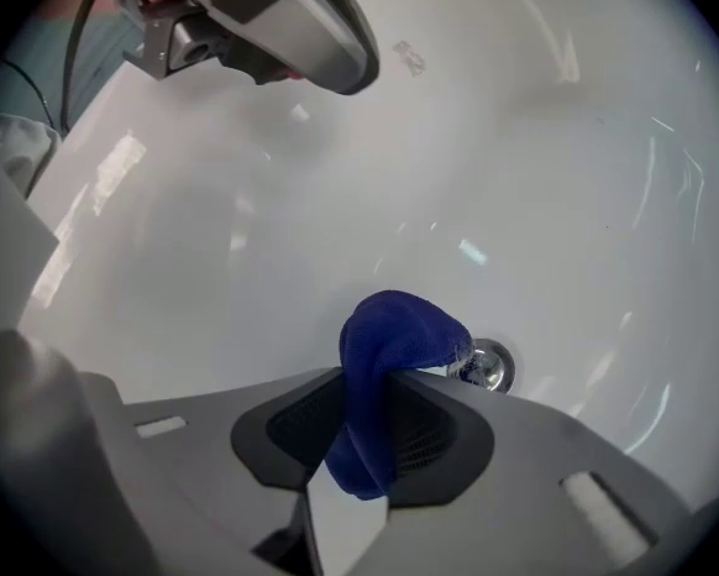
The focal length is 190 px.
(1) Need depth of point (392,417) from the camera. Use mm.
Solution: 90
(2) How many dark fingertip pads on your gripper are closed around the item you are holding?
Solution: There are two dark fingertip pads.
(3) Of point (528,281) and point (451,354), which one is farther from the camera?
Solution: point (528,281)
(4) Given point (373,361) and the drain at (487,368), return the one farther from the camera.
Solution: drain at (487,368)
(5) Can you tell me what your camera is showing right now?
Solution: My gripper is holding a bunched blue cloth inside a glossy white basin, close to a shiny metal drain.
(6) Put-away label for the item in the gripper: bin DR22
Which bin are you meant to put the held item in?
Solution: Bin DR22
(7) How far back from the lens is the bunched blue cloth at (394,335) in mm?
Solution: 105
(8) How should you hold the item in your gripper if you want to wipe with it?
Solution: Firmly, with light downward pressure.
